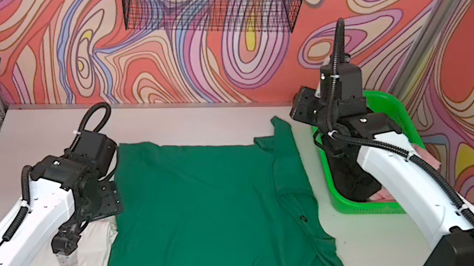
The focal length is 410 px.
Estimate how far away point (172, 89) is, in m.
1.250
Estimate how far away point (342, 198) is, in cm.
92.8
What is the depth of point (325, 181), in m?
0.984
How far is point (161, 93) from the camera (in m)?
1.261
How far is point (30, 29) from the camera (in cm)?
108.0
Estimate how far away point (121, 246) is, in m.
0.940
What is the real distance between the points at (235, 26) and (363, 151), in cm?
60.5
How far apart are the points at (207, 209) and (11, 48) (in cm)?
68.7
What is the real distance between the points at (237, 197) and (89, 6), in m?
0.615
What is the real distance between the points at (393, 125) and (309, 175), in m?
0.476
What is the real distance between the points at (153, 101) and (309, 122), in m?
0.596
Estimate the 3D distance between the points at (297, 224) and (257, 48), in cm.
50.0
